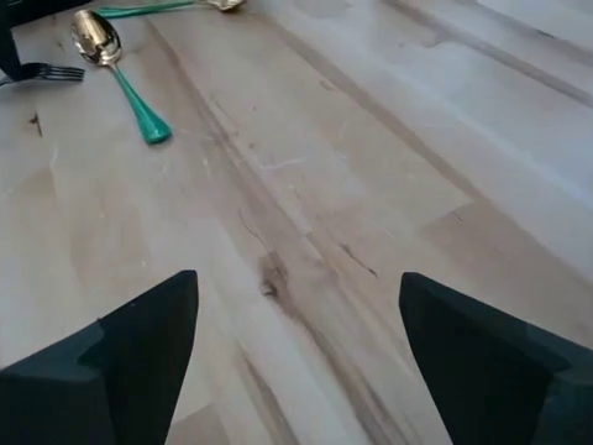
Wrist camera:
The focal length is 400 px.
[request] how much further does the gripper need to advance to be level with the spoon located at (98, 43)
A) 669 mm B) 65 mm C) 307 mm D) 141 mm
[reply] C
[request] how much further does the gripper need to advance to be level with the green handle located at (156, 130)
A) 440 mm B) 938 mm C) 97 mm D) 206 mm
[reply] D
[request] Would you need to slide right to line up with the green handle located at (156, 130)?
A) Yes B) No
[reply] B
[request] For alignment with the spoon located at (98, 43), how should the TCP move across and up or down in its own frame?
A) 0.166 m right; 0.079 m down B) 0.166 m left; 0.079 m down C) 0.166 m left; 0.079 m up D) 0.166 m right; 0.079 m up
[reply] C
